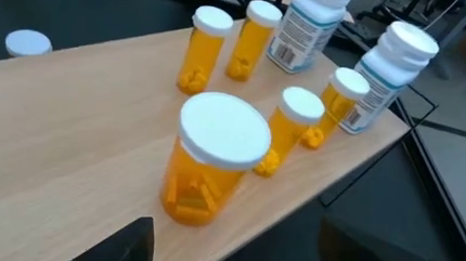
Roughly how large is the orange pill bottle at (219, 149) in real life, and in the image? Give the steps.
Real size ≈ 7.3 cm
Opposite edges: (201, 224), (232, 97)
Size in pixels = sqrt((232 - 201)^2 + (224 - 97)^2) = 131 px
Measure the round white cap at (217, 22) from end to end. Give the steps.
Real size ≈ 2.7 cm
Opposite edges: (195, 12), (231, 29)
Size in pixels = sqrt((231 - 195)^2 + (29 - 12)^2) = 40 px
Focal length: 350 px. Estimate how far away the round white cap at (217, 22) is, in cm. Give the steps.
Depth = focal length * real size / size in pixels = 350 * 2.7 / 40 = 23.6 cm
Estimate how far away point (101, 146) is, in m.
0.219
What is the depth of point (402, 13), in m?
3.106
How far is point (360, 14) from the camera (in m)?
3.029
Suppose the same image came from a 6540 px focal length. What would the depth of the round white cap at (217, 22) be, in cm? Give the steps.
Depth = focal length * real size / size in pixels = 6540 * 2.7 / 40 = 441.4 cm
